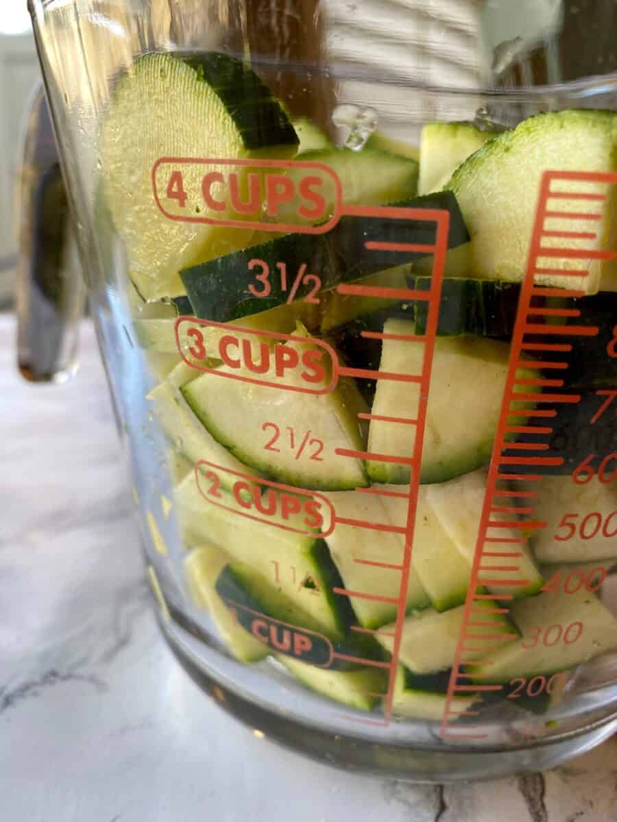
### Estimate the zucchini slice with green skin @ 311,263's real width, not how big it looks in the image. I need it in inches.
Around 0.6 inches.

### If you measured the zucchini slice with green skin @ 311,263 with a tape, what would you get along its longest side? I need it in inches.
Around 1.8 inches.

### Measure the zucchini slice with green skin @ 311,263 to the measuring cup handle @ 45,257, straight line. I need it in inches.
Around 5.9 inches.

